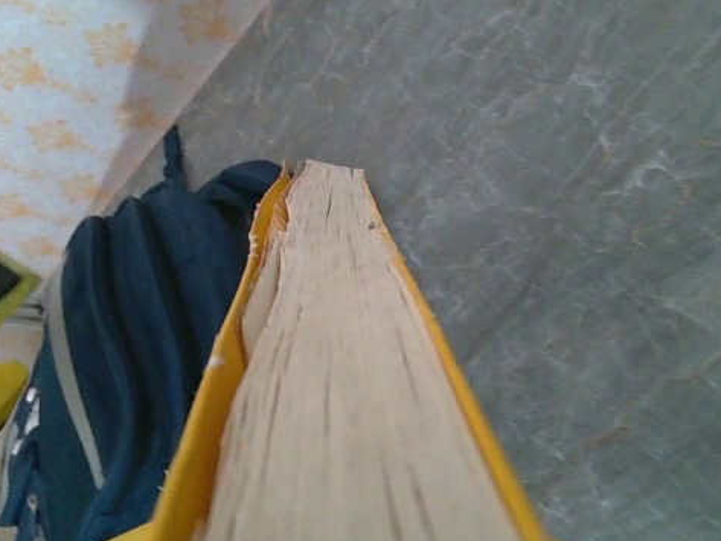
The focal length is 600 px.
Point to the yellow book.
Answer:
(349,428)

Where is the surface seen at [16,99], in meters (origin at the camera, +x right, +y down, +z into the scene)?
(-0.356, -0.176, 0.604)

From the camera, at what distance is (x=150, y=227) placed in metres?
0.414

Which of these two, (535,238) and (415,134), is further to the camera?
(415,134)

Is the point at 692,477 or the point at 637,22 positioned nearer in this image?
the point at 692,477

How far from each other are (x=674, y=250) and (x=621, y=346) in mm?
54

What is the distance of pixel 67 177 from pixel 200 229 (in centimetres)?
41.7

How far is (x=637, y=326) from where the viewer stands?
30.0 cm

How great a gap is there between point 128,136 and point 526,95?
0.490 m

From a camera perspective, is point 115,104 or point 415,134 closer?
point 415,134

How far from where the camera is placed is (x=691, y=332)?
284 millimetres

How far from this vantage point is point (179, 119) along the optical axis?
0.663 m

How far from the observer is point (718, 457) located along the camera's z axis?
0.876 ft

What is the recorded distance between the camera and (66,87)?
60.8 cm

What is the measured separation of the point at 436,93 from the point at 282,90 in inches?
7.04

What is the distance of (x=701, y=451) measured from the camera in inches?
10.68

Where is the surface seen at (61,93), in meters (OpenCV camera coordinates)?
(-0.312, -0.185, 0.613)

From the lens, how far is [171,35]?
23.24 inches
